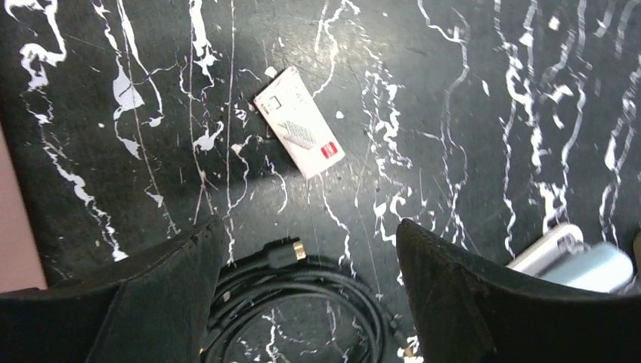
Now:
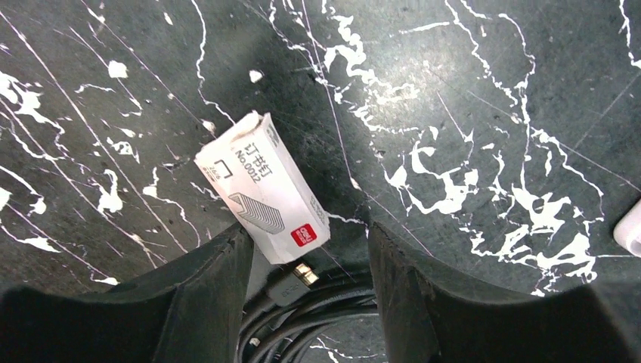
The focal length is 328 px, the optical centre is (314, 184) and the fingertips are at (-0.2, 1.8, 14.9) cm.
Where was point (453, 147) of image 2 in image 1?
[414, 205]
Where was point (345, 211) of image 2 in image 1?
[341, 216]
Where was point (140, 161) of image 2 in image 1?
[244, 127]
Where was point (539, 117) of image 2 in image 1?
[459, 207]
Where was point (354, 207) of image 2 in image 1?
[348, 217]
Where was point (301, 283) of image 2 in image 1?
[294, 255]
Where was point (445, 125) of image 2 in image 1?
[416, 190]
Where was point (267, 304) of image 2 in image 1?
[263, 262]
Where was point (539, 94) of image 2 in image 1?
[463, 195]
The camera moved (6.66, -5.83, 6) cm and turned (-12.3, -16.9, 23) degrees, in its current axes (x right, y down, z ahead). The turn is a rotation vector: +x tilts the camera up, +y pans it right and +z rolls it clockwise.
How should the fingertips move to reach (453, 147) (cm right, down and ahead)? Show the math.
Match in image 1: (414, 205)
Lens distortion: small
Corrected for the turn = (414, 205) rotated by (12.3, 16.9, -23) degrees = (521, 63)
Shift in y = 63 - 147 = -84 px
Pixels from centre = 63 - 184 = -121 px
Depth = (focal length * move down - pixels from centre * move ahead) / shift = (328 * (-5.83) - (-121) * 6) / (-84) = (-1912.24 - (-726)) / (-84) = -1186.24 / (-84) = 14.1 cm
Right of the camera = (x - centre x) * depth / focal length = (453 - 314) * 14.1 / 328 = 6.0 cm
Down from the camera = (y - centre y) * depth / focal length = (147 - 184) * 14.1 / 328 = -1.6 cm
From the fingertips = (right, down, depth) - fingertips = (6.0, -1.6, 14.1) - (-0.2, 1.8, 14.9) = (6.2, -3.4, -0.8) cm
Between the fingers? no
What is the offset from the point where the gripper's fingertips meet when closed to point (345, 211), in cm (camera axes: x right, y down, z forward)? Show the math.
Match in image 1: (341, 216)
Lens distortion: small
Corrected for the turn = (341, 216) rotated by (12.3, 16.9, -23) degrees = (439, 112)
Shift in y = 112 - 211 = -99 px
Pixels from centre = 112 - 184 = -72 px
Depth = (focal length * move down - pixels from centre * move ahead) / shift = (328 * (-5.83) - (-72) * 6) / (-99) = (-1912.24 - (-432)) / (-99) = -1480.24 / (-99) = 15.0 cm
Right of the camera = (x - centre x) * depth / focal length = (345 - 314) * 15.0 / 328 = 1.4 cm
Down from the camera = (y - centre y) * depth / focal length = (211 - 184) * 15.0 / 328 = 1.2 cm
From the fingertips = (right, down, depth) - fingertips = (1.4, 1.2, 15.0) - (-0.2, 1.8, 14.9) = (1.6, -0.6, 0.1) cm
Between the fingers? yes
